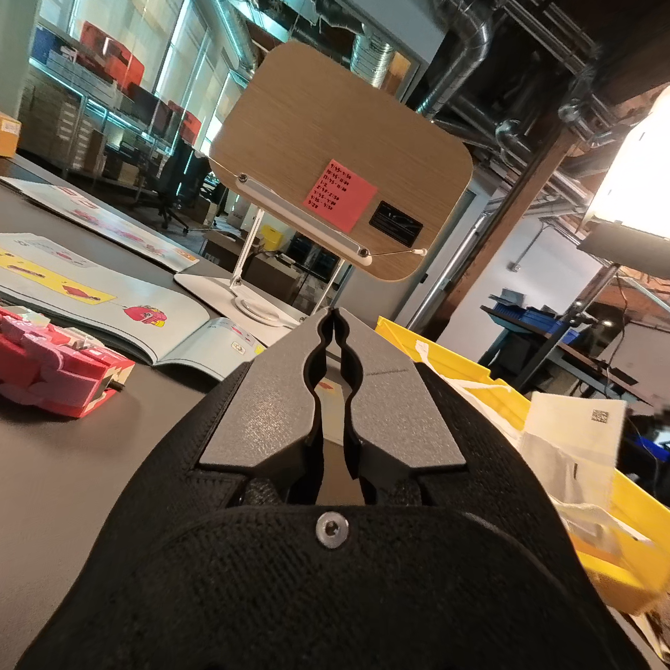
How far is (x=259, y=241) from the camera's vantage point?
121.86 inches

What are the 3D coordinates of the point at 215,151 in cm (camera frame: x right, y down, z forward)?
(-16.6, -25.7, 39.3)

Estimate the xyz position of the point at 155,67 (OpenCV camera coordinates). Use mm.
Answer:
(-2587, -3867, 4058)

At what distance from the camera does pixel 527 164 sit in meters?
2.772

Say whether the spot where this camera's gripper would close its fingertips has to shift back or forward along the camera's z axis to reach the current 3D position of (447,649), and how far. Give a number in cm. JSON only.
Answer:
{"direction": "back", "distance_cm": 11.5}

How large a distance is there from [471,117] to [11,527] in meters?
3.939

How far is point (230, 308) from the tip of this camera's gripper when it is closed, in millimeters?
295

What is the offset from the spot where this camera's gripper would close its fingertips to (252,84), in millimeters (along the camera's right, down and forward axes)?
(-116, -340, 243)

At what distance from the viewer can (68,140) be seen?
105.93 inches

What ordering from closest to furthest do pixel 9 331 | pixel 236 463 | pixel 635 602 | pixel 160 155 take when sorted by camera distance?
pixel 236 463
pixel 9 331
pixel 635 602
pixel 160 155

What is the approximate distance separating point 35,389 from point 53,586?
9.1 centimetres

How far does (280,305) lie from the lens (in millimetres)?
571

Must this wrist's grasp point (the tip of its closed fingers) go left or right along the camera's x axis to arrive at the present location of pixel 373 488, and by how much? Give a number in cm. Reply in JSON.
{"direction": "right", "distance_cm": 3.2}

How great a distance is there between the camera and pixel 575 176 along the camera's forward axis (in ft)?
9.218

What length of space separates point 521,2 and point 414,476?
3417 millimetres

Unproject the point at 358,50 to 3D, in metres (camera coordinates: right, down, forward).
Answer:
(0.268, -3.197, 3.154)

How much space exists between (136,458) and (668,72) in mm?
3437

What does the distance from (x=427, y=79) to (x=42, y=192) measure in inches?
142.61

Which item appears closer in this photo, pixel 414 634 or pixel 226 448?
pixel 414 634

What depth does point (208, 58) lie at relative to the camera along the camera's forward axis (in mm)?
4853

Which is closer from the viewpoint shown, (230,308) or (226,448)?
(226,448)

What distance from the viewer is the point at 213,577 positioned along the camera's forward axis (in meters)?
0.045

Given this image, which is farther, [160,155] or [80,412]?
[160,155]

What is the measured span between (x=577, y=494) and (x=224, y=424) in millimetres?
324

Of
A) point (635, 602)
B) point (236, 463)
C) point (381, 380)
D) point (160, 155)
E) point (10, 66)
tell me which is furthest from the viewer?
point (160, 155)

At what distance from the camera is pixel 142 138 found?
375.3cm

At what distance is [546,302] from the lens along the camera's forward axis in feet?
15.882
